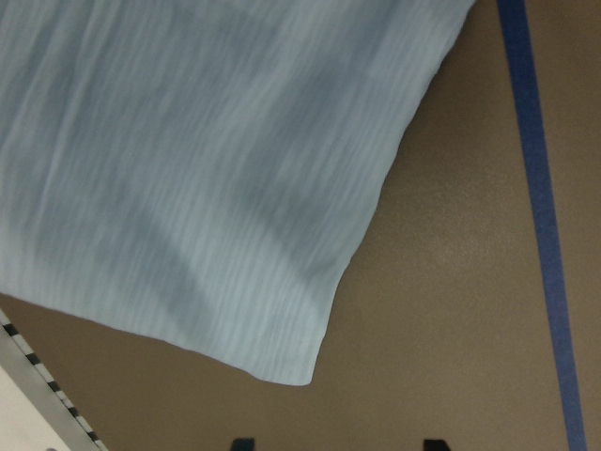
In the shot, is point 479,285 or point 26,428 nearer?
point 479,285

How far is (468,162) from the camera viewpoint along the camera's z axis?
18.8 centimetres

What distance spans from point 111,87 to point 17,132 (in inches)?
1.75

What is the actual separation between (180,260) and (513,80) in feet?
0.529

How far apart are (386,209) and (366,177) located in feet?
0.067

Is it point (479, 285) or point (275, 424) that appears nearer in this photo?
point (479, 285)

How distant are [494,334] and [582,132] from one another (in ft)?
0.346

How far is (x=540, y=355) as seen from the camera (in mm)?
229

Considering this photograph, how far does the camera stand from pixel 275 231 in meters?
0.193

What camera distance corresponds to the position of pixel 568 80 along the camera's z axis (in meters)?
0.176

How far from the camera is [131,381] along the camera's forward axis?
0.230 metres

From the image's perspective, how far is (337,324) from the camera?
8.62 inches

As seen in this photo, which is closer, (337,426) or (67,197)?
(67,197)

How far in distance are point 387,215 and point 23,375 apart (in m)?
0.205

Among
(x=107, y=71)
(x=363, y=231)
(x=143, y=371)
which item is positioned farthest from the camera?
(x=143, y=371)

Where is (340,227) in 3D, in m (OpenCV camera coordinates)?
(0.017, 0.002, 0.194)

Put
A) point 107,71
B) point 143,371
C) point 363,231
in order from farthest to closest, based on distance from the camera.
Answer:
point 143,371 → point 363,231 → point 107,71

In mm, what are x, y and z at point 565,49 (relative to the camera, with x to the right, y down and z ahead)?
(105, -69, 171)

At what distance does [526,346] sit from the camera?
0.226m

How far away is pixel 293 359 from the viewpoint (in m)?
0.216

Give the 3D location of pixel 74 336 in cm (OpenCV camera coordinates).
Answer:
(-11.5, 5.7, 21.9)

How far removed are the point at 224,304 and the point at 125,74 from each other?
109 millimetres

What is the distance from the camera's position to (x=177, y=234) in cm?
19.4
